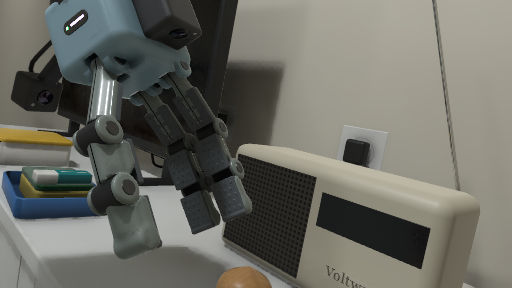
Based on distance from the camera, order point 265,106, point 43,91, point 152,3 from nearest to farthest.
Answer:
point 152,3 → point 43,91 → point 265,106

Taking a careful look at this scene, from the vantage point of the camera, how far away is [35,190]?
1.348ft

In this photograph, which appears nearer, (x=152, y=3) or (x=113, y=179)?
(x=113, y=179)

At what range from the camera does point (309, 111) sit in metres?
0.68

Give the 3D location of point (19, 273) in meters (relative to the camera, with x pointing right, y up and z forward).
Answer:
(-0.261, -0.143, 0.394)

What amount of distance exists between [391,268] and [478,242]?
0.27 meters

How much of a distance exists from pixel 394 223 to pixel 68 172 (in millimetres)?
374

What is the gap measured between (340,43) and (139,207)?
558 millimetres

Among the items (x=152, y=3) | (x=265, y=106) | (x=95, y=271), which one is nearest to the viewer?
(x=152, y=3)

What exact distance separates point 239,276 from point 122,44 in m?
0.14

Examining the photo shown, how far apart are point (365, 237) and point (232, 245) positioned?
16.7 centimetres

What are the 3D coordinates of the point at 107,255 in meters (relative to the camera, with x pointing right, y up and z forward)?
(-0.143, -0.107, 0.344)

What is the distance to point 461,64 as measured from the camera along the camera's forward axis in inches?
19.76

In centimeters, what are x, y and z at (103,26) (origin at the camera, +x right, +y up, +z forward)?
(-7.9, 6.1, 18.6)

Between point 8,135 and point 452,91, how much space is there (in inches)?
27.90

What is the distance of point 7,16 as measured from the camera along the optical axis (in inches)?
101.16

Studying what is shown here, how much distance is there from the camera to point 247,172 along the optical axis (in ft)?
1.30

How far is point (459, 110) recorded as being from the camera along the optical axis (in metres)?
0.50

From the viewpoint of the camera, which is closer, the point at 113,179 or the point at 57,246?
the point at 113,179

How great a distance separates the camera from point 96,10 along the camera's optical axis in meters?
0.19

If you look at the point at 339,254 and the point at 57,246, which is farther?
the point at 57,246

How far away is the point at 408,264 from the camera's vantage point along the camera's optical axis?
0.892 feet

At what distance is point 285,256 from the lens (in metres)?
0.35
